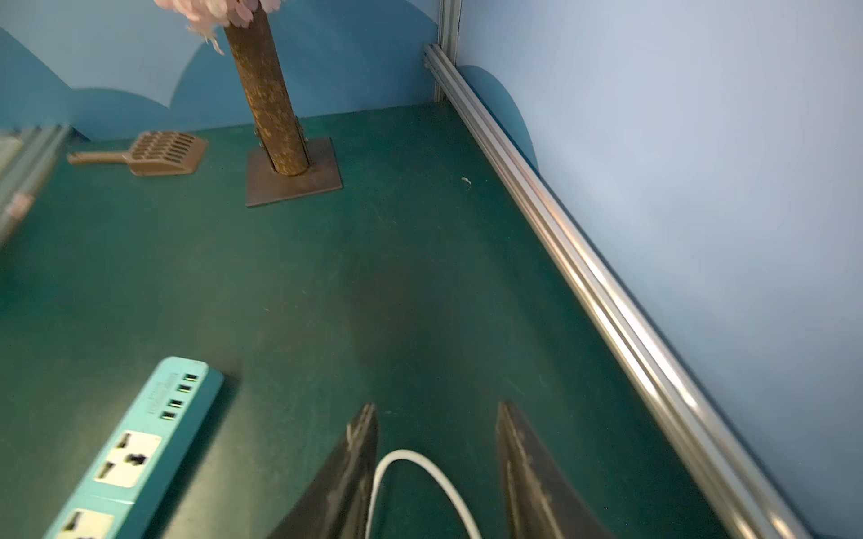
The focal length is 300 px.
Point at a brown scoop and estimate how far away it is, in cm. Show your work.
Location: (159, 153)
Edge pixels: (137, 138), (138, 176)
Size in the image = √((138 - 137)² + (176 - 138)²) = 38 px
Real size ≈ 6.8 cm
Depth = focal length × real size / size in the image = 300 × 6.8 / 38 = 53.7 cm
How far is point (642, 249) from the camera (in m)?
0.33
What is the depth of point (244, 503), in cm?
26.7
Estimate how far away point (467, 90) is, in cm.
57.3
